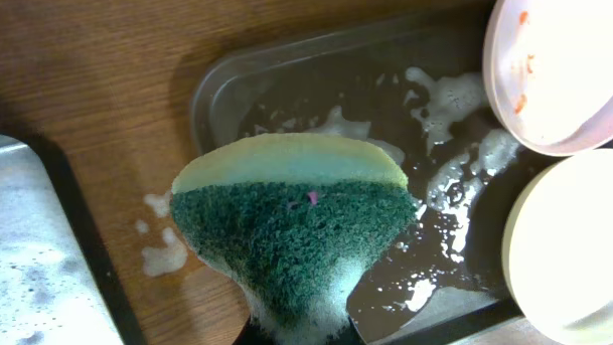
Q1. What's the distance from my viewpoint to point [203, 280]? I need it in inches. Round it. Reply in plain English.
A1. Point [203, 280] appears at a camera distance of 11 inches.

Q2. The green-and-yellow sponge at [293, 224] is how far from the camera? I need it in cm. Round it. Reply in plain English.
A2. The green-and-yellow sponge at [293, 224] sits 7 centimetres from the camera.

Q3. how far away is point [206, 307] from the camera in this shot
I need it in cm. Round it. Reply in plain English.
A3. The distance between the lens and point [206, 307] is 28 centimetres.

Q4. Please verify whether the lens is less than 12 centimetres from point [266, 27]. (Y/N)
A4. N.

